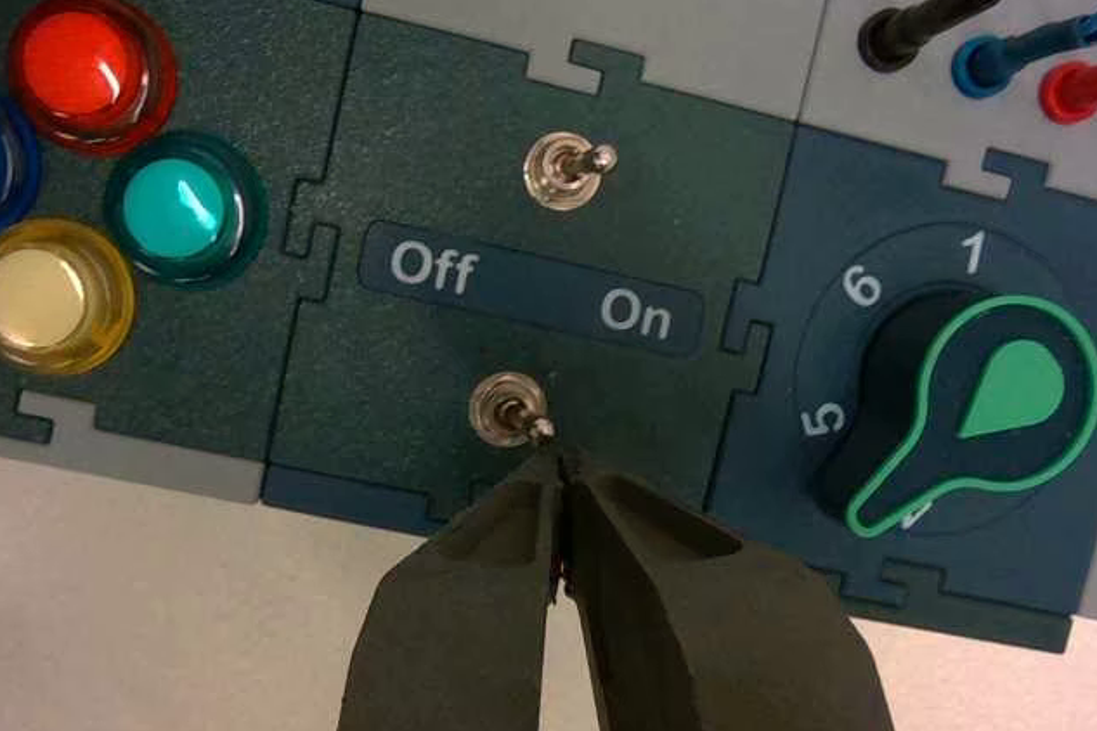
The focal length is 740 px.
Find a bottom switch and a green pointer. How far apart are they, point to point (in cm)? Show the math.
Bottom switch: at (508, 411), depth ≈ 16.4 cm
Green pointer: at (983, 416), depth ≈ 15.2 cm
Gap in the image plane ≈ 9.9 cm
Depth gap = 16.4 - 15.2 = 1.2 cm
Total distance = √(gap in the image plane² + depth gap²) = √(9.9² + 1.2²) = 10.0 cm
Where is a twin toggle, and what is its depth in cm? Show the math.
Position in the image: (562, 168)
Edge pixels: (553, 211), (579, 135)
Apparent size = √((579 - 553)² + (211 - 135)²) = 80 px
Actual size ≈ 1.7 cm
Distance = focal length × actual size / apparent size = 740 × 1.7 / 80 = 15.7 cm
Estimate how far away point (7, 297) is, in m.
0.146
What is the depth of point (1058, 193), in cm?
17.2
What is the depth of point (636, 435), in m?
0.168
